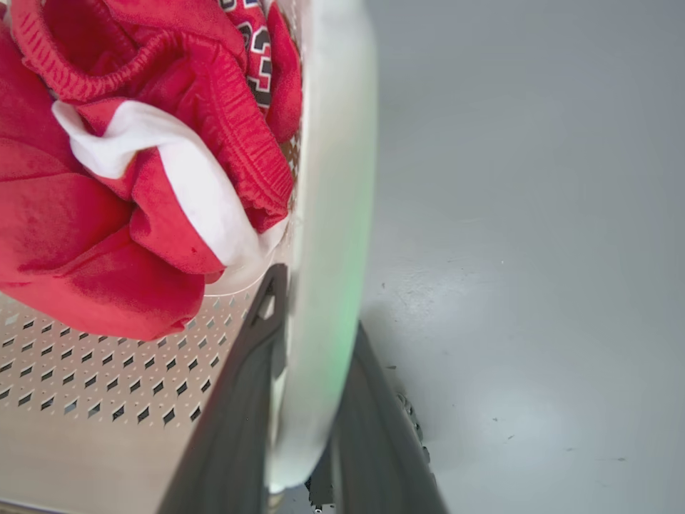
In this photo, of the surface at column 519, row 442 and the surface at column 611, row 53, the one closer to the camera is the surface at column 611, row 53.
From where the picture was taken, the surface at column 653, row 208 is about 40 centimetres away.
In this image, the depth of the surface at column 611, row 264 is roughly 42 centimetres.
